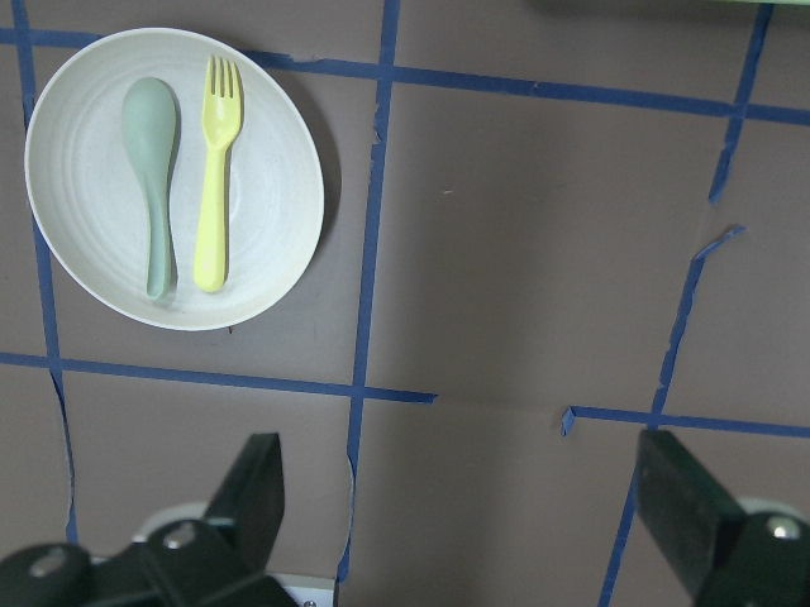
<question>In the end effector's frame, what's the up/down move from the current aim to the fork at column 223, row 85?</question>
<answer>130mm up.</answer>
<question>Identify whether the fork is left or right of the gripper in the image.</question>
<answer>Left.</answer>
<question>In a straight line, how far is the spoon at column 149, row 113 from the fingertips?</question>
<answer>349mm.</answer>
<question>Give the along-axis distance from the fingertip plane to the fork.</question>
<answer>258mm.</answer>
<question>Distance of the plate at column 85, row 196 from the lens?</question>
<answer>424mm.</answer>
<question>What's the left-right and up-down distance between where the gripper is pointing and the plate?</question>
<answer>254mm to the left and 57mm up.</answer>
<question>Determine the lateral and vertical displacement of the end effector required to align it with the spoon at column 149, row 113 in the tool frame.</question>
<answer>197mm to the left and 113mm up.</answer>
